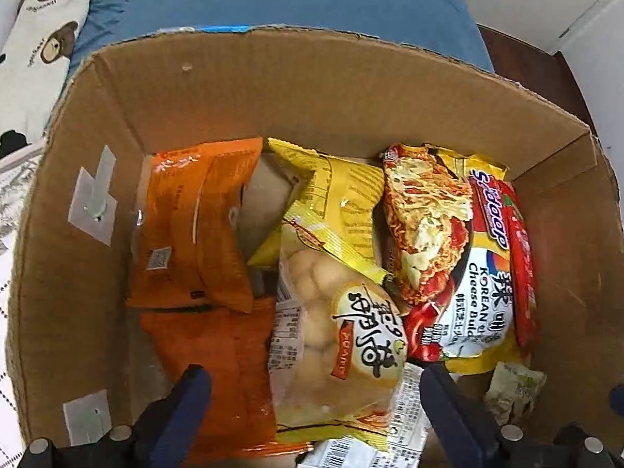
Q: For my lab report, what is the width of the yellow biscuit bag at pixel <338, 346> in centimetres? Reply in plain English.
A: The real width of the yellow biscuit bag at pixel <338, 346> is roughly 6cm.
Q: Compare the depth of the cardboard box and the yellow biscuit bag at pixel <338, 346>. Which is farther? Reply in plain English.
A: Comparing the yellow biscuit bag at pixel <338, 346> and the cardboard box, the more distant object is the cardboard box.
